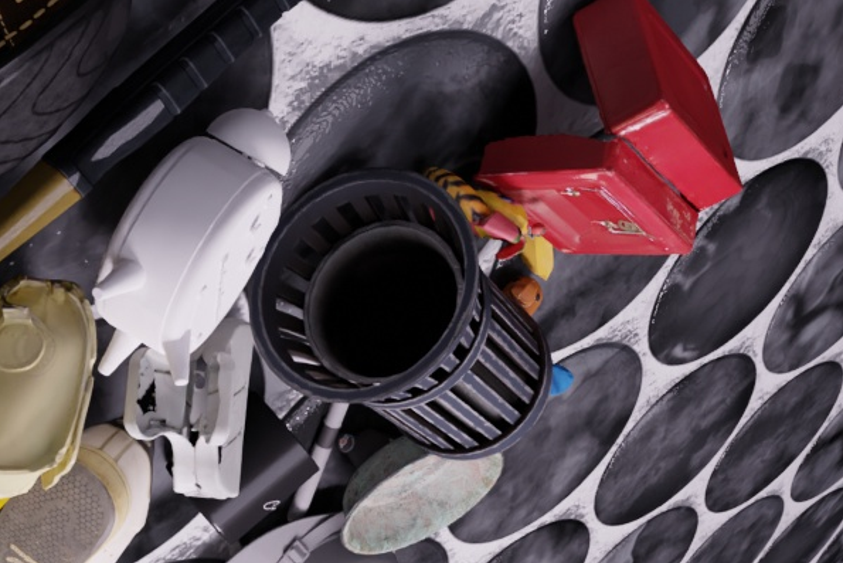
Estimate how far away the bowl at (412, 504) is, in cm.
112.0
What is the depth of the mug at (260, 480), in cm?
99.7
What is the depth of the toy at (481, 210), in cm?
96.5
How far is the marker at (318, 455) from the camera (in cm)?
109.8
